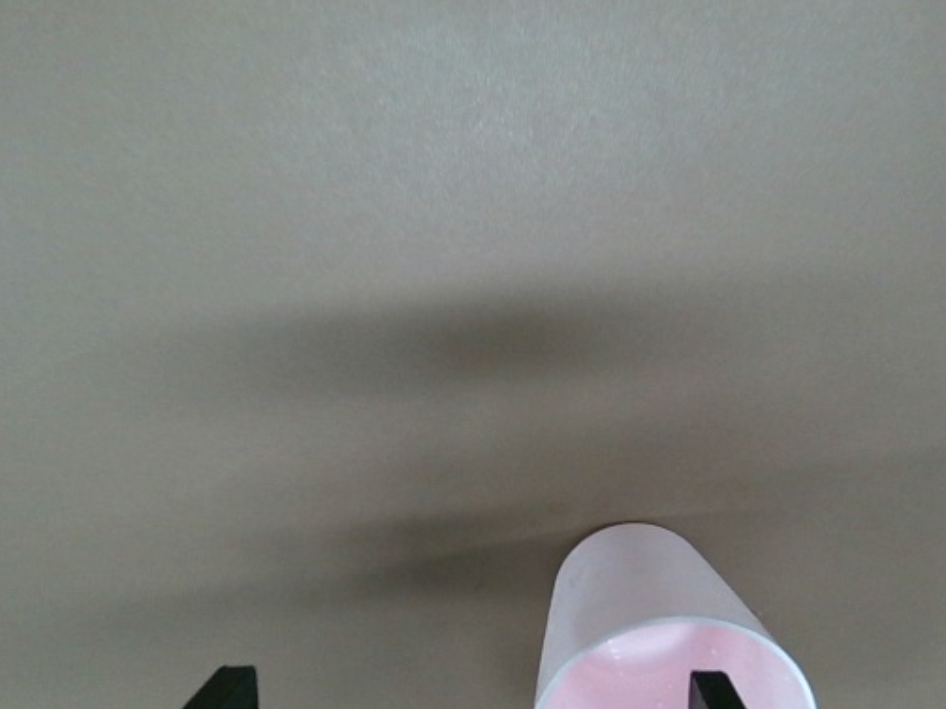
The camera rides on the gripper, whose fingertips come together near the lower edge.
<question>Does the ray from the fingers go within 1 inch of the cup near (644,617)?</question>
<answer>No.</answer>
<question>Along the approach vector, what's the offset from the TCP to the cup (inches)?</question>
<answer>Roughly 1.0 inches.</answer>
